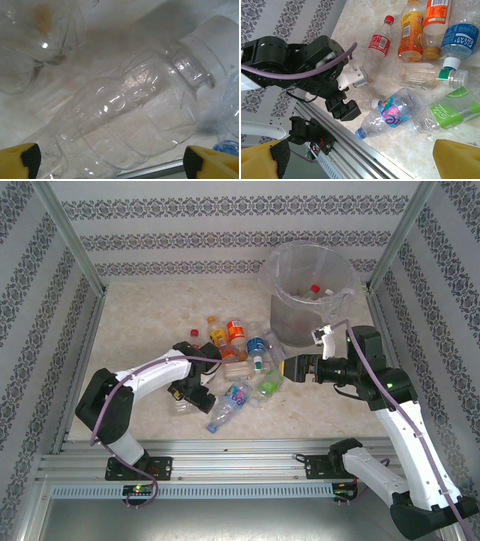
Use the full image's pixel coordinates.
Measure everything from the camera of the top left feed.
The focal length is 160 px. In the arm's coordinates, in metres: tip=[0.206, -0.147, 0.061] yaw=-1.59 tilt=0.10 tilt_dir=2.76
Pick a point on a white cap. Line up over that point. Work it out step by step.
White cap: pixel (219, 39)
Spot straight below the gripper: (113, 112)
Error right in the picture ≈ 0.050 m
Error up in the picture ≈ 0.064 m
Picture right, in the arm's axes = (cos(yaw), sin(yaw)) = (cos(-1.59), sin(-1.59)) = (-0.019, -1.000)
Picture up, in the arm's axes = (-sin(yaw), cos(yaw)) = (1.000, -0.019)
Move = error right × picture right + error up × picture up = 0.050 × (-0.019, -1.000) + 0.064 × (1.000, -0.019) = (0.063, -0.051) m
Target = tip + move = (0.206, -0.147) + (0.063, -0.051) = (0.269, -0.198) m
Distance to move = √(0.063² + (-0.051)²) = 0.081 m
Lined up already (within 0.02 m)? 0.081 ≥ 0.02, so no
